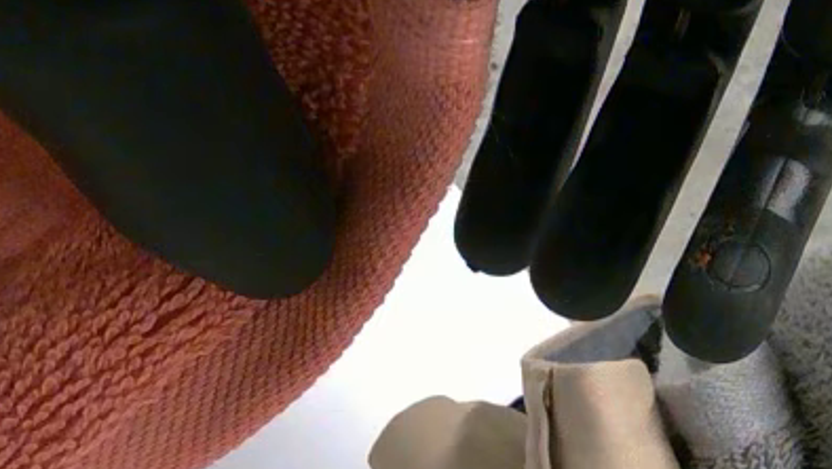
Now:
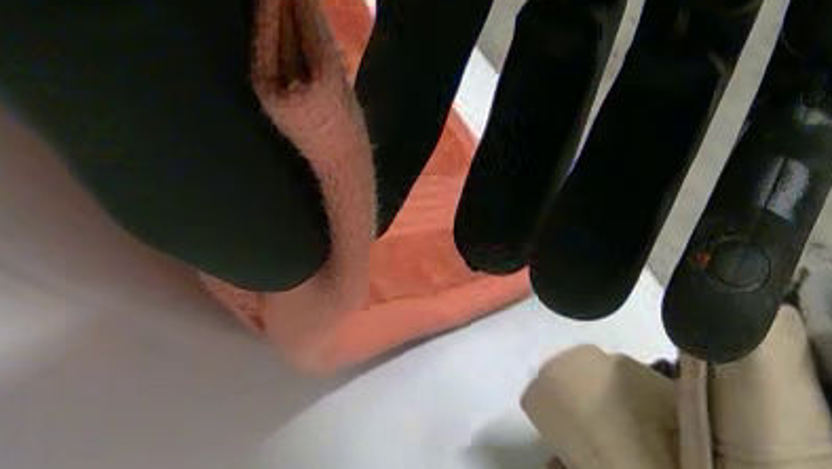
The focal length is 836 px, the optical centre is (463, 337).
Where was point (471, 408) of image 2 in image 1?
[331, 460]
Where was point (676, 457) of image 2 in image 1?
out of view
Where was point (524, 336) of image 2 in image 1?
[396, 372]
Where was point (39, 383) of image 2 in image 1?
out of view
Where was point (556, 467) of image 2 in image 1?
out of view
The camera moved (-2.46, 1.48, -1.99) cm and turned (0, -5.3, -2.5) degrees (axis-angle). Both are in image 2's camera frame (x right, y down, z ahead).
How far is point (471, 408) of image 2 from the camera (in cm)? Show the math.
Same point in image 1: (331, 460)
Lens distortion: small
Without the rotation = (331, 460) rotated by (0, 5.3, 2.5) degrees = (404, 455)
Shift in x = 404 - 471 = -67 px
Pixels from centre = 404 - 463 = -59 px
Depth = (focal length * move right - pixels from centre * move ahead) / shift = (836 * (-2.46) - (-59) * (-1.99)) / (-67) = (-2056.56 - 117.41) / (-67) = -2173.97 / (-67) = 32.4 cm
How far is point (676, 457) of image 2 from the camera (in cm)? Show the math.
Same point in image 1: out of view, so can't triangulate
Depth: about 23.1 cm
